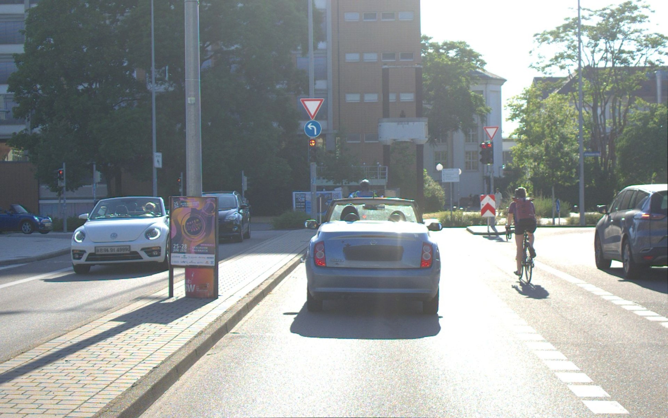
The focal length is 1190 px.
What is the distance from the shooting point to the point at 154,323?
12.1 m

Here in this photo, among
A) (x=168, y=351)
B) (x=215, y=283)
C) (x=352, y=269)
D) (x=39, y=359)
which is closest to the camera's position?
(x=39, y=359)

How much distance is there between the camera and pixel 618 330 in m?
13.2

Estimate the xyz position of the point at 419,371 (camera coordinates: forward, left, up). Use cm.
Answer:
(1009, -74, -140)

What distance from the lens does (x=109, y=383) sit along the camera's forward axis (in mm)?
8444

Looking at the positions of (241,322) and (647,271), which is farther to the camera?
(647,271)

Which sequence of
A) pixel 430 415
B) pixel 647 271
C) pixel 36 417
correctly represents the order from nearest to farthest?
pixel 36 417 → pixel 430 415 → pixel 647 271

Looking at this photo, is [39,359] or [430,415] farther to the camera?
[39,359]

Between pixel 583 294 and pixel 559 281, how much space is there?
222 centimetres

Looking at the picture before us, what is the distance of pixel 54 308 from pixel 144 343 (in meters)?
5.13

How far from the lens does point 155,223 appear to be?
74.0ft

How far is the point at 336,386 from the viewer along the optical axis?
9.22 metres

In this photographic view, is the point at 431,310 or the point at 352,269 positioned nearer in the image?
the point at 352,269

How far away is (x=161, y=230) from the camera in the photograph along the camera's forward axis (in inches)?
879

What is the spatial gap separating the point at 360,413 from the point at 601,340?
5.00m

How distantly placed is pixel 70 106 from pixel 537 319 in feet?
223

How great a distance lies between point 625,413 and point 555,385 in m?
1.24

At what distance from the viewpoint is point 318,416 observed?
8.06 m

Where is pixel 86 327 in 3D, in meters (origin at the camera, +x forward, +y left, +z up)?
(11.72, 2.42, -1.20)

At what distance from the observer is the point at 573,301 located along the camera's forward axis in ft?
54.3

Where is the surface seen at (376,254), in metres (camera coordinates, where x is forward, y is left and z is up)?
(13.99, -0.52, -0.57)

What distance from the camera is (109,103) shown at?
7846 cm

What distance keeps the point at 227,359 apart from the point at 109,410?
3.12 m
